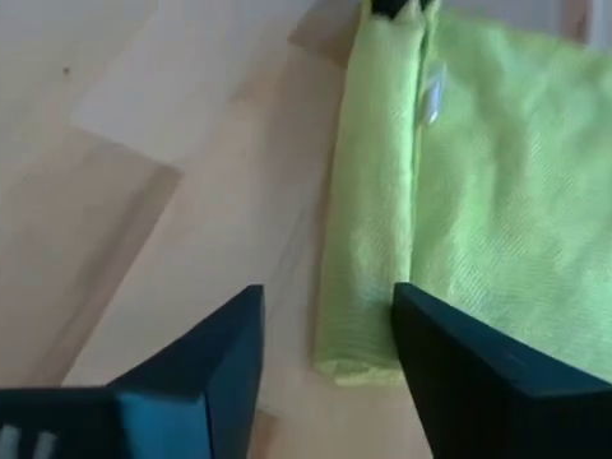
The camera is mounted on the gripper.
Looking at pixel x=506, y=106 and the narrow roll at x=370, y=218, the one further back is pixel x=506, y=106.
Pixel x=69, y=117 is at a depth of 13.5 centimeters.
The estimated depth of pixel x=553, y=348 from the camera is 12.8 centimeters.
